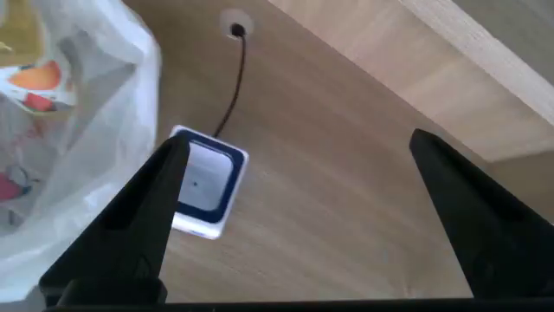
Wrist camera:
In this photo, does the scanner located at (203,186) lie less than 20 cm from the point the shot was taken from? Format: JSON
=> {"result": false}
the depth at the point at (159,42)? Report lengths in centimeters. Format: JSON
=> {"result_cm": 37.8}
Give me the depth of the point at (158,33). Report lengths in centimeters. Format: JSON
=> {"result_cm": 38.1}
depth from camera for the point at (327,226)
Report lengths in centimeters. Format: JSON
=> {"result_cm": 40.4}
what depth is the point at (338,144) at
Report lengths in centimeters. Format: JSON
=> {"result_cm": 44.7}
So how far away from us is the point at (378,230) in this picture? Report lengths in centimeters. Format: JSON
=> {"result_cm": 43.5}
Compare the depth of the point at (160,121) and the point at (318,114). Which is farther? Format: JSON
=> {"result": "point at (318,114)"}
